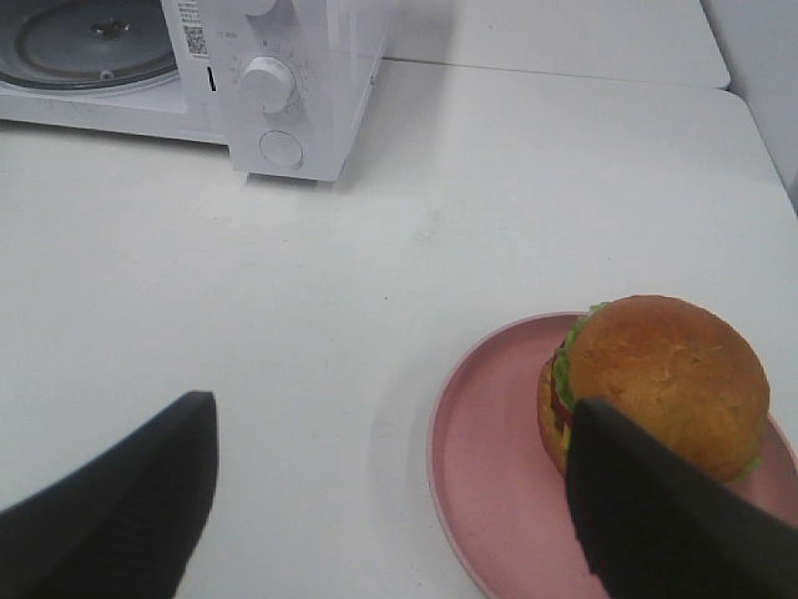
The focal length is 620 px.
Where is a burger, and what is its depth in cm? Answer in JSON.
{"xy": [655, 388], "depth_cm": 28.5}
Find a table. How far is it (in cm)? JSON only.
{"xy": [375, 276], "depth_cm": 47.9}
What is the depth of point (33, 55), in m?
0.575
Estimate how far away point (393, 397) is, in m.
0.408
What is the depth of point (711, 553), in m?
0.080
